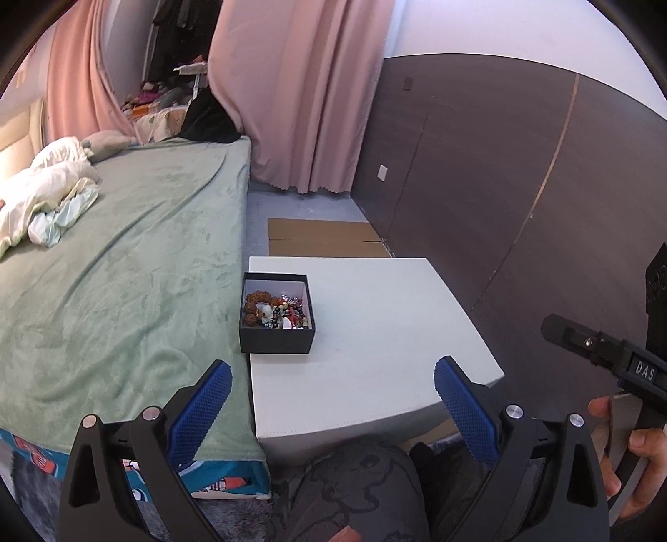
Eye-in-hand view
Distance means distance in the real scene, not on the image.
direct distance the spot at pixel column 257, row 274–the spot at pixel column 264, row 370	16 cm.
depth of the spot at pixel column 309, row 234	150 cm.
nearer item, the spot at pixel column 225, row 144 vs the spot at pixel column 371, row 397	The spot at pixel column 371, row 397.
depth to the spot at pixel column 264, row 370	35 cm.
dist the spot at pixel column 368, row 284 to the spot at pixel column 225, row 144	131 cm.
